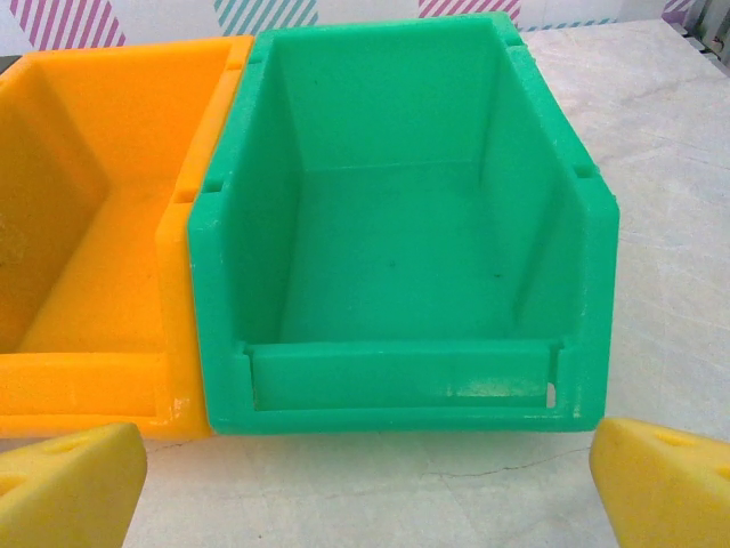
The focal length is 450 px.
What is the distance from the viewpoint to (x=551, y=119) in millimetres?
152

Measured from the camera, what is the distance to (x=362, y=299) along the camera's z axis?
20.7 cm

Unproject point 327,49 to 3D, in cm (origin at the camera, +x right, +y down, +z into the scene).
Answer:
(-1.5, -11.0, 21.7)

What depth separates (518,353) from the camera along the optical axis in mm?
132

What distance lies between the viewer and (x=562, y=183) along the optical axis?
0.136 m

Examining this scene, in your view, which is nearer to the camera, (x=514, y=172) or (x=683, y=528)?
(x=683, y=528)

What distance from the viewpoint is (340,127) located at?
24.7 centimetres

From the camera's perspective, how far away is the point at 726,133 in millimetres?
266

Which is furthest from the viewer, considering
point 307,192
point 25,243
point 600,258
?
point 307,192

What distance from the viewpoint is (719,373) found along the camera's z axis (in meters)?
0.170

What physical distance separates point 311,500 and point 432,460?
0.044 metres

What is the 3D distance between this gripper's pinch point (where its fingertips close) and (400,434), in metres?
0.078

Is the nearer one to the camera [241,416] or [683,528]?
[683,528]

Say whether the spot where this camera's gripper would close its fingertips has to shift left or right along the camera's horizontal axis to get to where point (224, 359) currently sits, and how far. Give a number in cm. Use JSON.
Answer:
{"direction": "left", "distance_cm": 4.2}

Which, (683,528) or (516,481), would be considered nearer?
(683,528)

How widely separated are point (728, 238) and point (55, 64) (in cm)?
34.1

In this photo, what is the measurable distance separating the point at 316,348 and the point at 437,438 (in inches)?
2.42

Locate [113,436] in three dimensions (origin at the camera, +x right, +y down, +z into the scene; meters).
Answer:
(-0.046, 0.030, 0.083)

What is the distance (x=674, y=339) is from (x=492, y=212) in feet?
0.322

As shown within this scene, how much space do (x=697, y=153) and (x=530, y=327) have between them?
0.585 feet

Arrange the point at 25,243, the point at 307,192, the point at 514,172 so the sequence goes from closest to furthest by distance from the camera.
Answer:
the point at 514,172, the point at 25,243, the point at 307,192

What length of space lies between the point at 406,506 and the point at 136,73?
235mm

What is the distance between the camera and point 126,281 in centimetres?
22.5

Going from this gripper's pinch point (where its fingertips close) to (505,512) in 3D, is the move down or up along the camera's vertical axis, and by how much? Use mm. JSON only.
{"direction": "down", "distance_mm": 43}

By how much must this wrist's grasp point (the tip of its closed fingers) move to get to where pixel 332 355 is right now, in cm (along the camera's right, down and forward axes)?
(-1.0, -1.1, 4.4)

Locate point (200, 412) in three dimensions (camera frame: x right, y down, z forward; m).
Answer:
(-0.050, 0.043, 0.140)

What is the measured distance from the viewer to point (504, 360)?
13.3 centimetres
